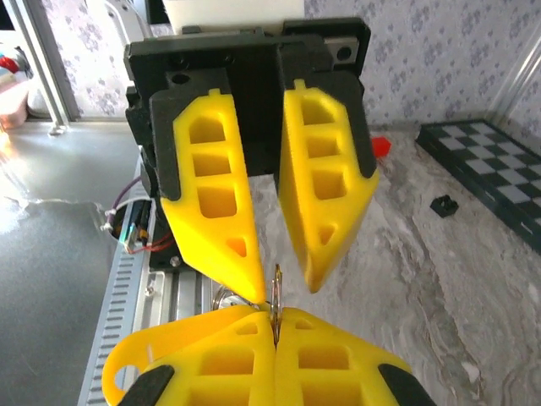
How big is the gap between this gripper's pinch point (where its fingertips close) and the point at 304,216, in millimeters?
33

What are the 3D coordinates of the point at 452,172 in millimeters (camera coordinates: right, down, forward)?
(359, -62, 651)

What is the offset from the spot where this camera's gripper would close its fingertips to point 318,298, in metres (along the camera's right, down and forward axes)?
(0.060, 0.088, 0.336)

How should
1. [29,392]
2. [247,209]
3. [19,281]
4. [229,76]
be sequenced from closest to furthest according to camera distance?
[247,209] < [229,76] < [29,392] < [19,281]

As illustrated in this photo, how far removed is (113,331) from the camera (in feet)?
1.234

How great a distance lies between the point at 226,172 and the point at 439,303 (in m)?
0.433

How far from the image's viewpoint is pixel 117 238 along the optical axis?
1.562 ft

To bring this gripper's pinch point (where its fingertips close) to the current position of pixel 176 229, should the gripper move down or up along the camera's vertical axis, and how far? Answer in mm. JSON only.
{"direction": "up", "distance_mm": 28}

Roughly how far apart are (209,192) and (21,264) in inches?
18.01

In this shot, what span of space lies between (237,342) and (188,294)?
36.8cm

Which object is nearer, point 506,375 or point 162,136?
point 162,136

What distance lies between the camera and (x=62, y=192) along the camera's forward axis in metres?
0.529

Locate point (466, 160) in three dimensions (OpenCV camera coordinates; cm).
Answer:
(37.4, -8.3, 62.9)

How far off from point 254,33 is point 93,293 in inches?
15.51

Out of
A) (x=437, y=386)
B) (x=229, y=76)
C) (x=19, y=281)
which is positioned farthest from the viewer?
(x=19, y=281)

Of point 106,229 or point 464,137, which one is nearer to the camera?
point 106,229

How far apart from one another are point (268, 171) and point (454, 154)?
1.979ft

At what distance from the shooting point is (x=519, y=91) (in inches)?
30.81

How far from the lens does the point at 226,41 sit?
0.121 metres

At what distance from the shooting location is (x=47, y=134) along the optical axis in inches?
25.43

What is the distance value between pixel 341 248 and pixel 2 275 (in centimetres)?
48.4

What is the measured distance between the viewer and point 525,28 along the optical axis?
0.705 metres

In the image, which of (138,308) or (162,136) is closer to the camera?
(162,136)

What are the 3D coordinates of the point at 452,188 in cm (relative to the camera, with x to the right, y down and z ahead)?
(34.6, -2.9, 62.6)

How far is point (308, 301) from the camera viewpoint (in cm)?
42.4

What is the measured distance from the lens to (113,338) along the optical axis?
0.369 metres

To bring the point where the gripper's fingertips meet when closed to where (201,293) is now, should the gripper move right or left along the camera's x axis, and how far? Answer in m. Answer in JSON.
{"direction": "left", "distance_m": 0.090}
